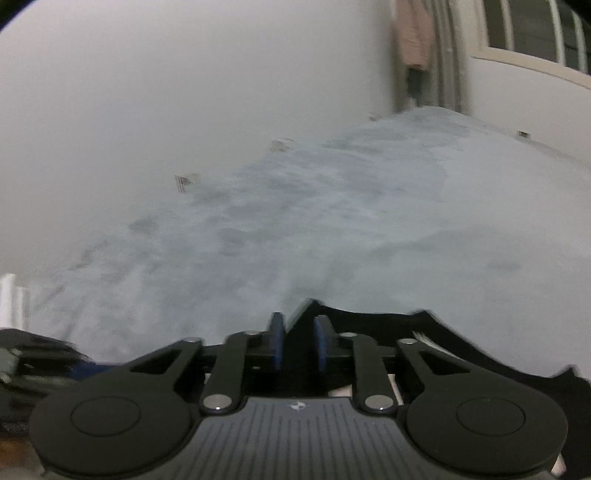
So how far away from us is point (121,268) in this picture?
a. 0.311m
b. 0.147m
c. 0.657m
a
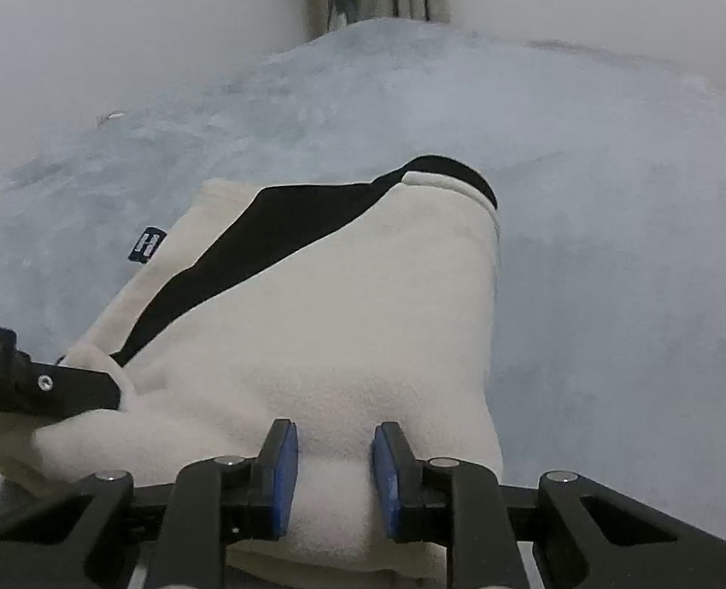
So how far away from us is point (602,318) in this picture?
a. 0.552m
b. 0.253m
b
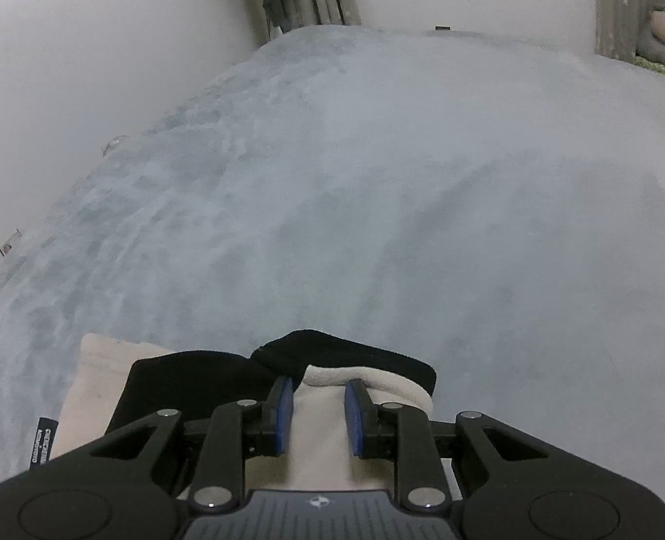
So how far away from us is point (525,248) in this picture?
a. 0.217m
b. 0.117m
a
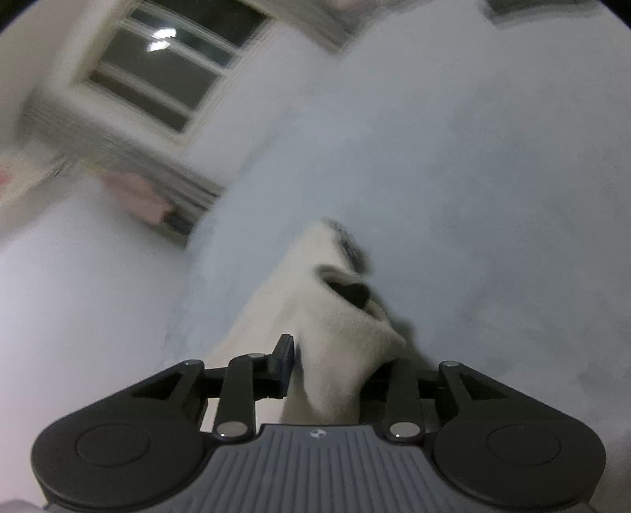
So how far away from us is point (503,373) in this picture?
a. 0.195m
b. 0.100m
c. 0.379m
b
